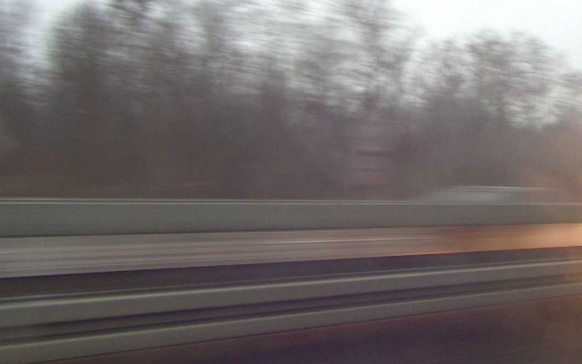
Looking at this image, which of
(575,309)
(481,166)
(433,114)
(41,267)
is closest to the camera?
(41,267)

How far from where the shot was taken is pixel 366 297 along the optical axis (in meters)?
3.85

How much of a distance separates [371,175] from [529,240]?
15620 millimetres

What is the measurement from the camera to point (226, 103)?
102ft

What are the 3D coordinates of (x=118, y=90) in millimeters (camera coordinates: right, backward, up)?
(-929, -3099, 479)

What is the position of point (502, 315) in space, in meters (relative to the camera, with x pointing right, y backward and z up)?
(2.05, -4.97, -1.24)

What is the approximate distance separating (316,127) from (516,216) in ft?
89.5

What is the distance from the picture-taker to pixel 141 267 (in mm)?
3361

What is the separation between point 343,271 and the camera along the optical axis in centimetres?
414

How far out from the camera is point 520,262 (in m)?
4.50

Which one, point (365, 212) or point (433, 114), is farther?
point (433, 114)

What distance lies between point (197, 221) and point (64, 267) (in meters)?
0.77

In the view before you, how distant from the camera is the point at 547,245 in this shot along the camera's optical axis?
5.69 metres

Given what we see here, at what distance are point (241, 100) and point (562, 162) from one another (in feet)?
91.7

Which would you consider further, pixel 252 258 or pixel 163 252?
pixel 252 258

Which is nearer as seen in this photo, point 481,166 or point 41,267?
point 41,267

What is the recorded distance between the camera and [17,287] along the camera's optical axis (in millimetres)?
3662

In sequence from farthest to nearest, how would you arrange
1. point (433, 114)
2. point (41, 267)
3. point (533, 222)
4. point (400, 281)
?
1. point (433, 114)
2. point (533, 222)
3. point (400, 281)
4. point (41, 267)

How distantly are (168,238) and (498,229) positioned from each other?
10.2 ft

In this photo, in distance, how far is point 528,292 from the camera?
4476 mm

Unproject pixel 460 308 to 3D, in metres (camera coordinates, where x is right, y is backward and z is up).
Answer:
(1.52, -4.66, -1.10)

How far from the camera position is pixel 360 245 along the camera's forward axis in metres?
4.42

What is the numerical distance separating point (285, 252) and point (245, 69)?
90.7 ft
